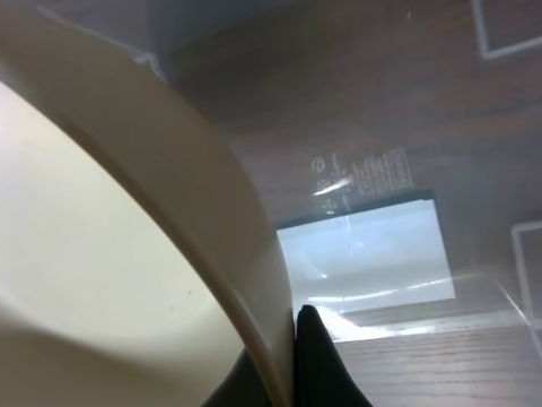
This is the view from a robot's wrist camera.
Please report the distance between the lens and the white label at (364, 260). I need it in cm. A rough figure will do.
25
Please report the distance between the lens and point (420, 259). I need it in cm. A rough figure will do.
24
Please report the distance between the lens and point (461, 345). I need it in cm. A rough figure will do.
25
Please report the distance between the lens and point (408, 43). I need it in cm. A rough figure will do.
21
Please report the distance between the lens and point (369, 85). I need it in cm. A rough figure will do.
22
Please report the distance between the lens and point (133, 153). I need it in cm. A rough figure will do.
6
